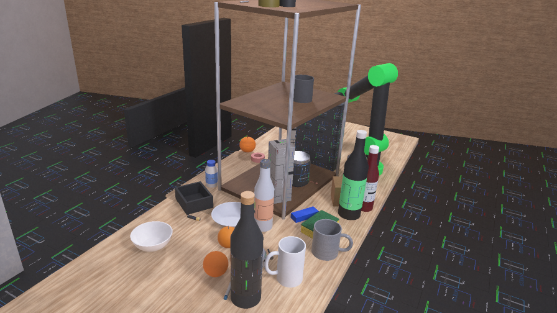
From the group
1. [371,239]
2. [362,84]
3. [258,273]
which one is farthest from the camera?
[371,239]

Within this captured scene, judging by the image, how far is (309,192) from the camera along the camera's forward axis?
1440 mm

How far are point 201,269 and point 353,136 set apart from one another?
1.11 meters

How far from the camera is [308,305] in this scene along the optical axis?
38.96 inches

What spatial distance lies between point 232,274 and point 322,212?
17.55 inches

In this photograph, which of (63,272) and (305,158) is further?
(305,158)

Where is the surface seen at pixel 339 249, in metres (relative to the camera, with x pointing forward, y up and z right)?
(1.151, -0.268, 0.175)

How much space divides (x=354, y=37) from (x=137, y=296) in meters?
1.02

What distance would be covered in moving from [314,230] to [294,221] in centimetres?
17.0

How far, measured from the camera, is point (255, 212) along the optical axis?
4.019 feet

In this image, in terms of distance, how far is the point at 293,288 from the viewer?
1.04 meters

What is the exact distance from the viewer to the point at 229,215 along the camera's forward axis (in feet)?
4.28

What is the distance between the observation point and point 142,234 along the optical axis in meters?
1.18

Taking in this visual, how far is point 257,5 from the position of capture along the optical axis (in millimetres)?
1142

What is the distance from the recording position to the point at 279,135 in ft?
5.51

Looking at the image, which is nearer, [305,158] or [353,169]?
[353,169]

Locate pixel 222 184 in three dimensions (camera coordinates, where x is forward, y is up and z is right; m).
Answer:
(1.485, -0.105, -0.208)

